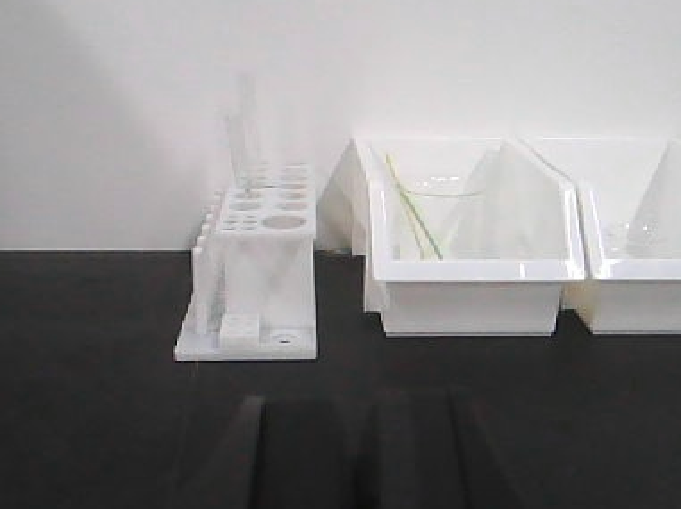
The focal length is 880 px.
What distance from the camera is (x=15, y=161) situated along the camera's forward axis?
0.81 meters

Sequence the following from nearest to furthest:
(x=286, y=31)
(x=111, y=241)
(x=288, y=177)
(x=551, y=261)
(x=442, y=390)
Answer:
(x=442, y=390)
(x=551, y=261)
(x=288, y=177)
(x=286, y=31)
(x=111, y=241)

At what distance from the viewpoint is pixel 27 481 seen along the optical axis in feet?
1.56

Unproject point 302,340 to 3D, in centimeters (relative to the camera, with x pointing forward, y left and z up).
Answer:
(63.5, 2.7, -6.2)

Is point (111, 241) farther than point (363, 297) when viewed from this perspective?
Yes

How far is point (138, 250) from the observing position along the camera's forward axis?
2.749ft

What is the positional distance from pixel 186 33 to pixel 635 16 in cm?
40.6

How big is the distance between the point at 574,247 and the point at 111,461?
35.0 cm

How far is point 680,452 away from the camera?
1.678ft

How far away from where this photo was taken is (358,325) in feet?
2.22

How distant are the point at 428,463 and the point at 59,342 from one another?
0.59 metres

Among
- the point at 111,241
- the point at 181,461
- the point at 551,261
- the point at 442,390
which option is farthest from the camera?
the point at 111,241

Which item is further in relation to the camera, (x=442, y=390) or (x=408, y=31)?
(x=408, y=31)

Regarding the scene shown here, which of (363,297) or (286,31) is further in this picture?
(286,31)

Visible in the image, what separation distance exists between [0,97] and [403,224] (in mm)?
384

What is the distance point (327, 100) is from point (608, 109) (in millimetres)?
265

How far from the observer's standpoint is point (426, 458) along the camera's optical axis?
0.10 m

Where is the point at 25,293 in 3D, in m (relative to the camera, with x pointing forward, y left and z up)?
(0.730, 0.258, -0.032)

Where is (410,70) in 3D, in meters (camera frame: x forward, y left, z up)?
(0.804, -0.064, 0.169)

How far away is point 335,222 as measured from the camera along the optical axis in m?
0.85

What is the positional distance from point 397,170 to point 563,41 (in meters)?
0.19

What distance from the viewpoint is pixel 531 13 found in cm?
79.3

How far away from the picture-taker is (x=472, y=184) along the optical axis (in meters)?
0.82
